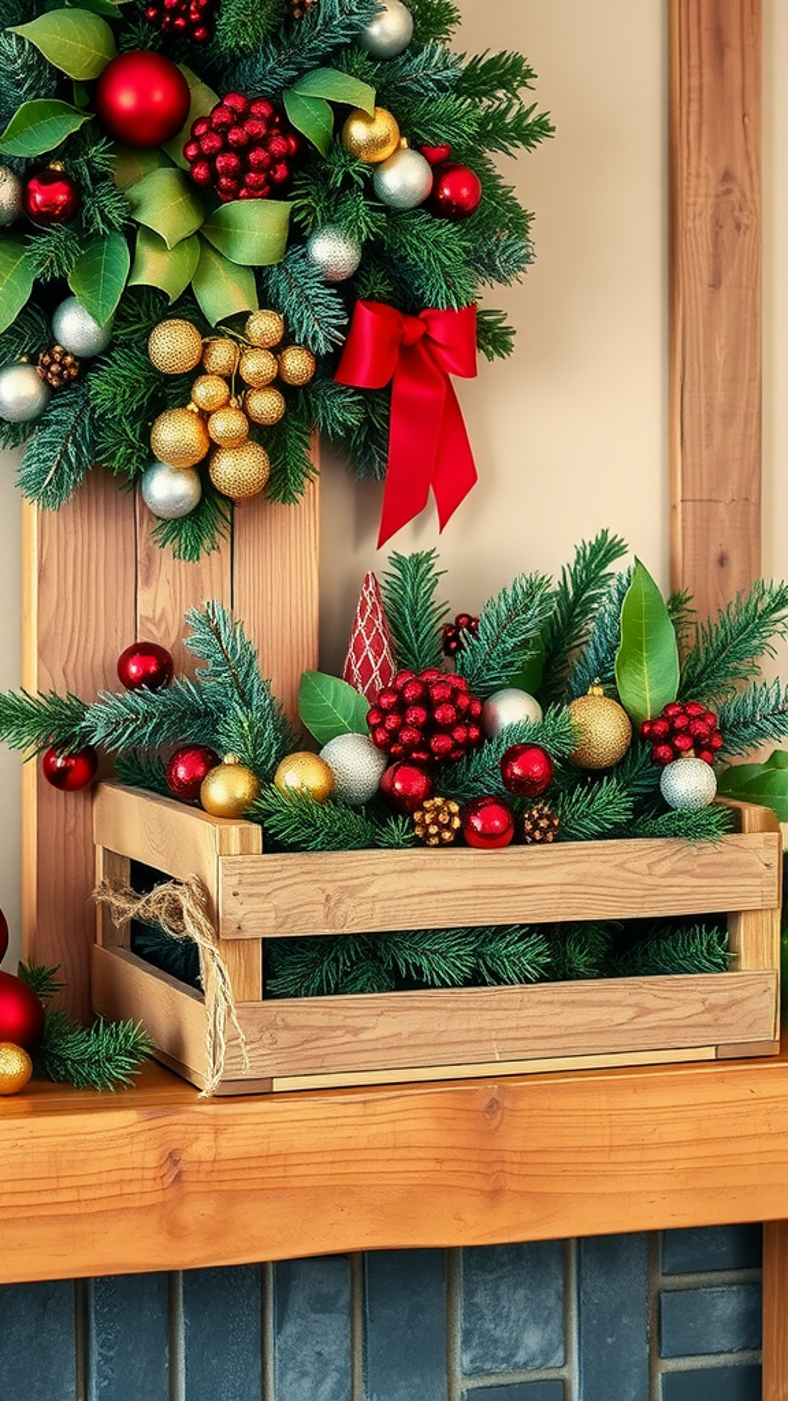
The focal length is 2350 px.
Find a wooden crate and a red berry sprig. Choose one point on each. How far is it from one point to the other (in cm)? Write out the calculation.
Wooden crate: pixel (441, 902), depth ≈ 152.7 cm
Red berry sprig: pixel (426, 717), depth ≈ 155.2 cm
Gap in the image plane ≈ 12.0 cm
Depth gap = 155.2 − 152.7 = 2.5 cm
Straight-line distance = √(gap in the image plane² + depth gap²) = √(12.0² + 2.5²) = 12.3 cm
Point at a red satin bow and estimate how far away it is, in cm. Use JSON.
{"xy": [416, 402], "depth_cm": 171.8}
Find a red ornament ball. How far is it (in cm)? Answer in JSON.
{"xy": [142, 99], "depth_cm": 158.7}
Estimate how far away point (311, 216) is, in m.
1.642
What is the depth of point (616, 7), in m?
1.858
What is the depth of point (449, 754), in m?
1.558
